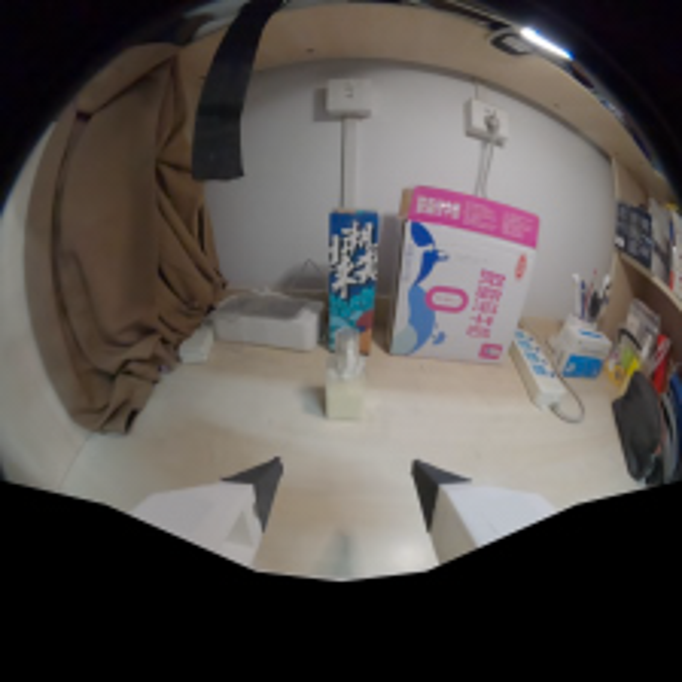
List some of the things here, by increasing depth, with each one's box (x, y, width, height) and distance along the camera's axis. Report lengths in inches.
1. pink and white carton: [390, 186, 149, 176], 13.7 in
2. blue and white box: [329, 210, 49, 146], 13.7 in
3. white power strip: [508, 329, 58, 82], 13.7 in

